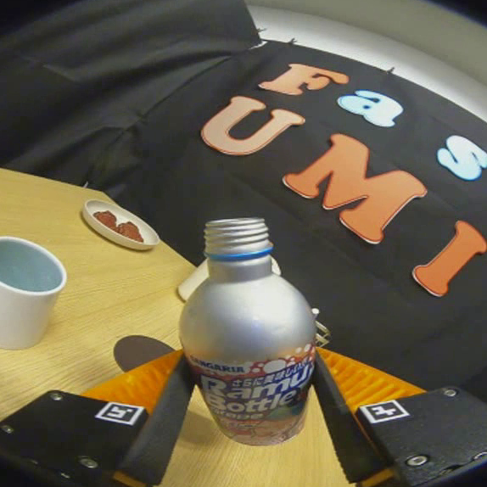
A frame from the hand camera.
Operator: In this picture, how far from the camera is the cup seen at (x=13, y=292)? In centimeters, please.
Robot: about 11.3 centimeters
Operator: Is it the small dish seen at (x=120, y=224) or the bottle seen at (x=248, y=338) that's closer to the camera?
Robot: the bottle
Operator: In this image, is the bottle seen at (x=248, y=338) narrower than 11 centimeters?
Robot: yes
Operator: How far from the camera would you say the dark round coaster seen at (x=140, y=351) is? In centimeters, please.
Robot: about 28.6 centimeters
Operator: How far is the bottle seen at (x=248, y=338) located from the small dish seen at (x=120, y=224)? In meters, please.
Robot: about 0.542 meters
